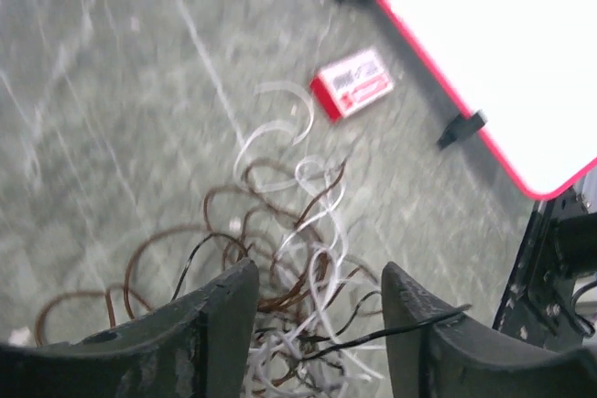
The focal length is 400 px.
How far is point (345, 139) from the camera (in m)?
0.303
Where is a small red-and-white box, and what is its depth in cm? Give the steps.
Pixel: (353, 81)
Edge pixels: (339, 61), (364, 107)
Span in pixels = √((364 - 339)² + (107 - 61)²) = 52 px
Actual span ≈ 3.9 cm
Depth = focal length · actual span / span in pixels = 400 · 3.9 / 52 = 30.0 cm
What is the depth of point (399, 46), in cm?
37.2
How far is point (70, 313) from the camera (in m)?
0.178
